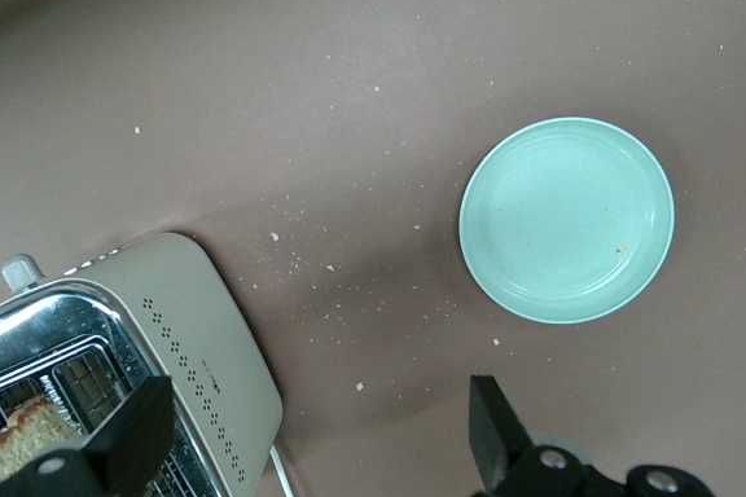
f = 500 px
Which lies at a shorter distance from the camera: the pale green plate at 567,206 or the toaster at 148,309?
The toaster
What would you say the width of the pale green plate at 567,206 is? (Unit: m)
Roughly 0.199 m
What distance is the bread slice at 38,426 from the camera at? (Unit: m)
Roughly 0.359 m
